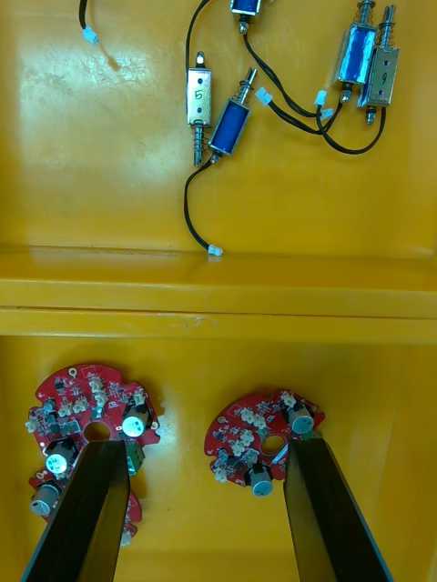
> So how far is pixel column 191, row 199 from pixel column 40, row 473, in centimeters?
24.3 cm.
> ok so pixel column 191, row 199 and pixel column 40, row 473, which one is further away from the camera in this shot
Pixel column 40, row 473.
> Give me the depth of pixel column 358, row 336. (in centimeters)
18.9 cm.
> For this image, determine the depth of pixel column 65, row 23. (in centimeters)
20.4 cm.
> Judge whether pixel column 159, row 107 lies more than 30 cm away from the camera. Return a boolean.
False
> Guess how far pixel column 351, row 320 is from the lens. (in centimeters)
18.6 cm.
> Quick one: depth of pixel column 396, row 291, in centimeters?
18.2 cm.
